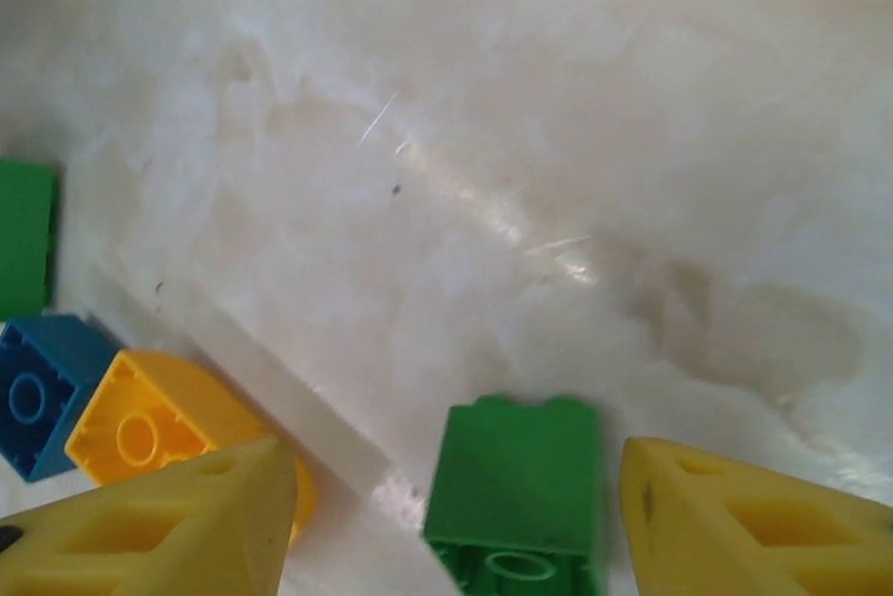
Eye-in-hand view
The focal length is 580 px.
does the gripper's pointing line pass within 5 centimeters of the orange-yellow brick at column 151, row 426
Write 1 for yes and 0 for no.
0

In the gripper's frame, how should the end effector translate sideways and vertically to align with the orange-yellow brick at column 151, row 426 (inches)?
left: 2.9 and down: 1.1

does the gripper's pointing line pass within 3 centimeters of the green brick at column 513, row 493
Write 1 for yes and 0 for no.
1

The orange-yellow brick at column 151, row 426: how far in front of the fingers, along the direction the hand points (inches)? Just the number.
1.5

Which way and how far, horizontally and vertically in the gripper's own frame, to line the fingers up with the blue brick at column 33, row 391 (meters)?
left: 0.116 and down: 0.032

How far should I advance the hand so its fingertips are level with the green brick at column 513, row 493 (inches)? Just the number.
0.3

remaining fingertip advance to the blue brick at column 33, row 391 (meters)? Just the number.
0.057

